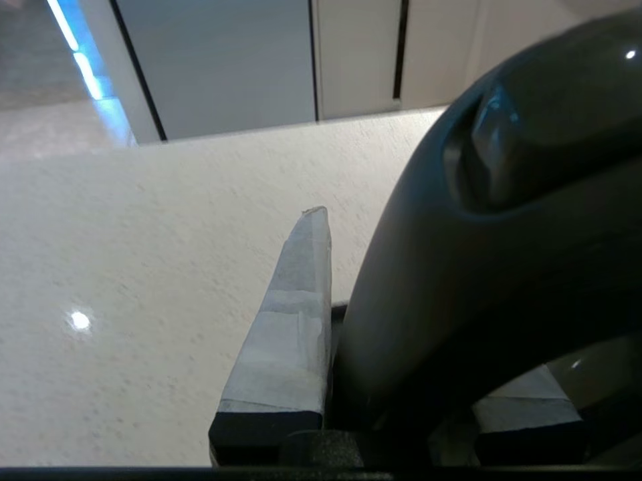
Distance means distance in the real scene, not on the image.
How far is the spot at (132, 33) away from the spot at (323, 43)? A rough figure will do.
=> 72 centimeters
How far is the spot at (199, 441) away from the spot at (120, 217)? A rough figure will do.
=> 26 centimeters
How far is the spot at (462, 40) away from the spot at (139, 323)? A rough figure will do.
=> 195 centimeters
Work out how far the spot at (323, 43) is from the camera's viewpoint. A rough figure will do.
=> 179 centimeters
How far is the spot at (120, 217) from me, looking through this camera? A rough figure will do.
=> 47 centimeters
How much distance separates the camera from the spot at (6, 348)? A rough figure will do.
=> 36 centimeters
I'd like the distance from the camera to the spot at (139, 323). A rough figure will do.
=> 37 centimeters
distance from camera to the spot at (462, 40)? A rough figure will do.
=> 189 centimeters
